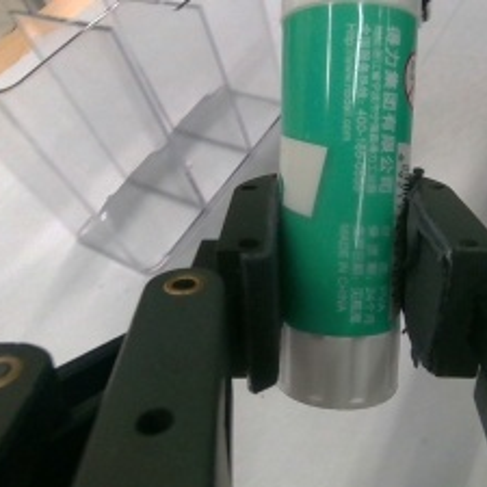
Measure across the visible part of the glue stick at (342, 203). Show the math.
Actual size ≈ 2.4 cm
Endpoints: (284, 202), (398, 205)
Size in the image = √((398 − 284)² + (205 − 202)²) = 114 px
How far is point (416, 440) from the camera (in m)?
0.157
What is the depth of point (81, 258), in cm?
23.2
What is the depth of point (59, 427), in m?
0.062
